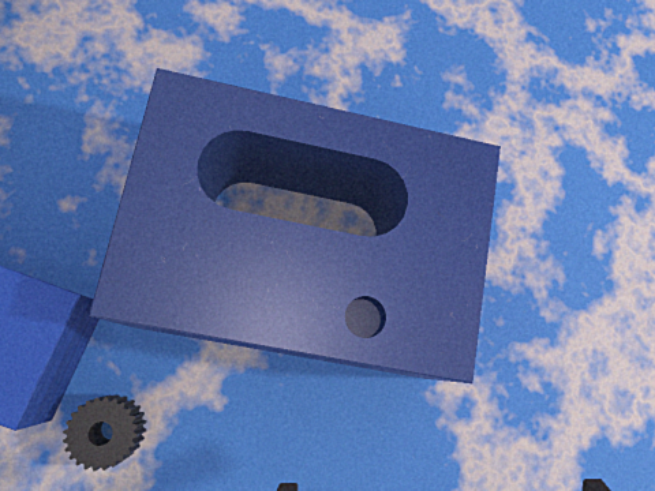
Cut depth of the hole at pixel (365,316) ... 0.009 metres
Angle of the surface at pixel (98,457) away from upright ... 90 deg
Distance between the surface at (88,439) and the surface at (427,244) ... 0.130 metres
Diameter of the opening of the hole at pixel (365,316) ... 0.013 metres
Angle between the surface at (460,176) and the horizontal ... 0 deg
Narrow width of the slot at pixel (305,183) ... 0.026 metres
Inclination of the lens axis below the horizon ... 77 deg
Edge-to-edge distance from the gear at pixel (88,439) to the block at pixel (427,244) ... 0.025 metres
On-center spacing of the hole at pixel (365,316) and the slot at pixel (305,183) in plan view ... 0.046 metres
